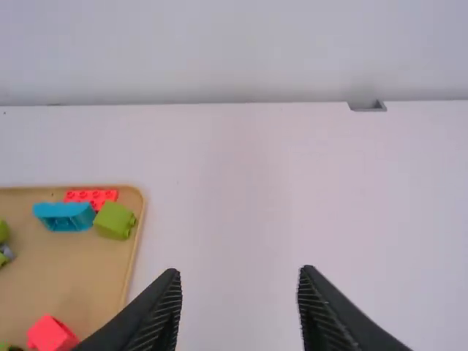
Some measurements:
Is the green block less than 50 centimetres from the gripper's fingertips? -> yep
